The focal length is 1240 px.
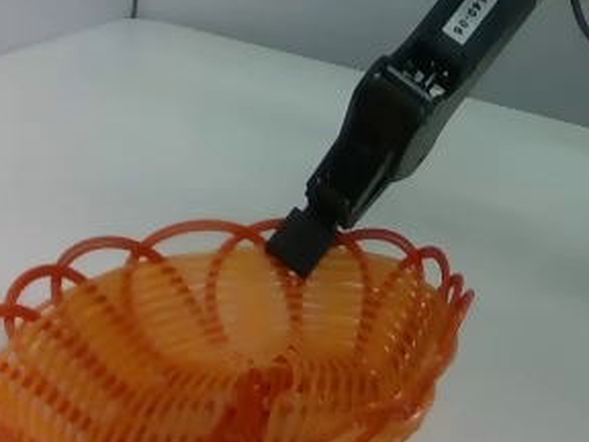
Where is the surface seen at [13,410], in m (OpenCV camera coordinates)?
(-0.073, 0.049, 0.341)

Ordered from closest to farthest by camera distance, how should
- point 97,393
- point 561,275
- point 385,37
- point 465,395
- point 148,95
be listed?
point 97,393
point 465,395
point 561,275
point 148,95
point 385,37

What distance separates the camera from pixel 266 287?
39.1 cm

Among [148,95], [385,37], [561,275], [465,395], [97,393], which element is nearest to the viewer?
[97,393]

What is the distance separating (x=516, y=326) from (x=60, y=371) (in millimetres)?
199

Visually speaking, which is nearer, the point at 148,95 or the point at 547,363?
the point at 547,363

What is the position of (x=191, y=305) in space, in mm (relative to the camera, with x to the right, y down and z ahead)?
(-31, 26, 389)

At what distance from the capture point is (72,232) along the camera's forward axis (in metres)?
0.515

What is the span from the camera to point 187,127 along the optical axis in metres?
0.657

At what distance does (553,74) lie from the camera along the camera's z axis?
0.862m

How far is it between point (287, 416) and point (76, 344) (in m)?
0.064

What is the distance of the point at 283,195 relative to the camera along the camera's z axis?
586mm

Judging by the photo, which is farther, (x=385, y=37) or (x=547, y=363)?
(x=385, y=37)

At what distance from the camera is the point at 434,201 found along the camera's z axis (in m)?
0.610

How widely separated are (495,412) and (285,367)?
0.281 feet

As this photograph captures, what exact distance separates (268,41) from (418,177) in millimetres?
263

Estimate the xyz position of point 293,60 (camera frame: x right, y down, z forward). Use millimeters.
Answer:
(-1, -106, 821)

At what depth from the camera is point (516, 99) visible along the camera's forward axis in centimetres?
87.5

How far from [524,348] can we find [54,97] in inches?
12.32

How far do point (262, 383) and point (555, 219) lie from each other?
0.274 m

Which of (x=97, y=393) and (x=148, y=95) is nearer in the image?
(x=97, y=393)

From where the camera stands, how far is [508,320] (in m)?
0.494

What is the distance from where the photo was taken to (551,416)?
1.406 feet
